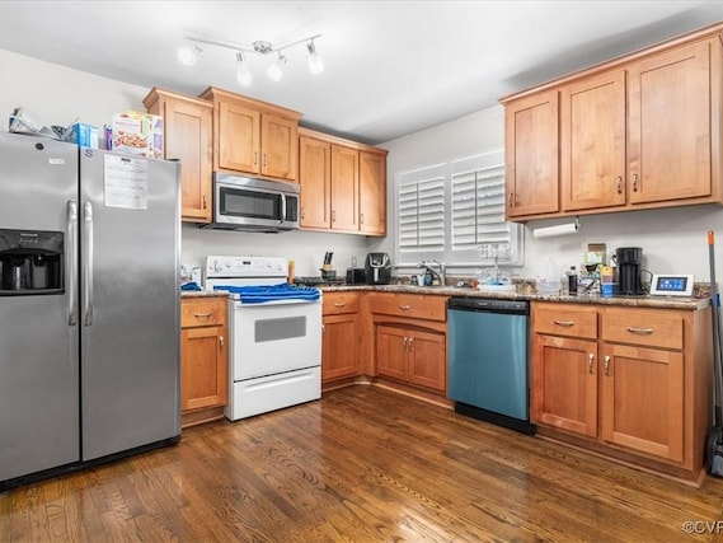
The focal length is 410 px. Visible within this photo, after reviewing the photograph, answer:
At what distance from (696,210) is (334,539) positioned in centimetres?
275

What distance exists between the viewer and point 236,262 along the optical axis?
3.57 meters

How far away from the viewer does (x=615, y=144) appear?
2612mm

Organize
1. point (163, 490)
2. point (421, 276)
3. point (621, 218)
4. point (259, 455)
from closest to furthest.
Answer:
point (163, 490)
point (259, 455)
point (621, 218)
point (421, 276)

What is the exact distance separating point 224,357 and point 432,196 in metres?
2.48

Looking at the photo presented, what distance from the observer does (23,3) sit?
7.17ft

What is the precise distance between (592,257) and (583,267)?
200mm

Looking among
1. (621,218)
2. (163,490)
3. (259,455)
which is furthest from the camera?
(621,218)

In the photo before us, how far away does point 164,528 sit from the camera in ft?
5.63

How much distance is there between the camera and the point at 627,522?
1775 millimetres

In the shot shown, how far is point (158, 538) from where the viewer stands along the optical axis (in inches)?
64.9

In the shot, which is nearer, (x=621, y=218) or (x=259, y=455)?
(x=259, y=455)

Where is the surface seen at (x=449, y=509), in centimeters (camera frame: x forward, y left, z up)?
(186, -39, -107)

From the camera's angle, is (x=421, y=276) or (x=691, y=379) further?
(x=421, y=276)

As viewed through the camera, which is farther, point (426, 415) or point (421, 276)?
point (421, 276)

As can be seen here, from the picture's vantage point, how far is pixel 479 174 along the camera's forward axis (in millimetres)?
3693

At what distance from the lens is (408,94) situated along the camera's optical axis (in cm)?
342

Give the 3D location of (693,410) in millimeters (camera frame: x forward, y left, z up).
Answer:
(2082, -1657, -692)

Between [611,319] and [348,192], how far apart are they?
269 cm

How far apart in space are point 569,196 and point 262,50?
89.4 inches

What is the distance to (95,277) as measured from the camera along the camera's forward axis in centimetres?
225

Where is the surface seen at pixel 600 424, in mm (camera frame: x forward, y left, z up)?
(2373, -1365, -871)

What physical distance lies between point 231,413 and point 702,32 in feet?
12.1
